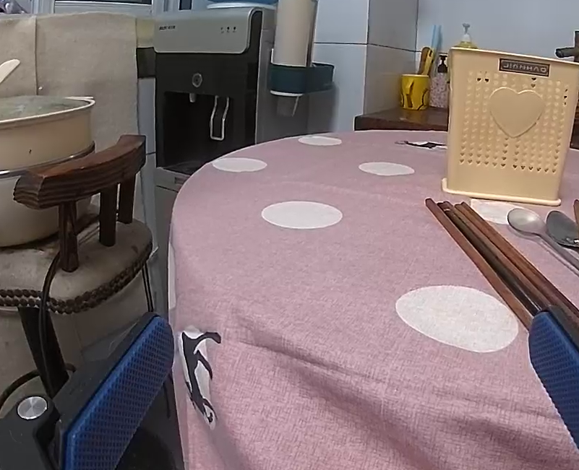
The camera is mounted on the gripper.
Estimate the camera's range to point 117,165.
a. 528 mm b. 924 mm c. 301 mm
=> a
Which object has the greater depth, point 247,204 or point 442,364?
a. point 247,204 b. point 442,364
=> a
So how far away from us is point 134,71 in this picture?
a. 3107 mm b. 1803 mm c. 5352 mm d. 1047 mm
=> d
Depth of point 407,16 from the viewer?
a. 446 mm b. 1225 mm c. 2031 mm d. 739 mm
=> b
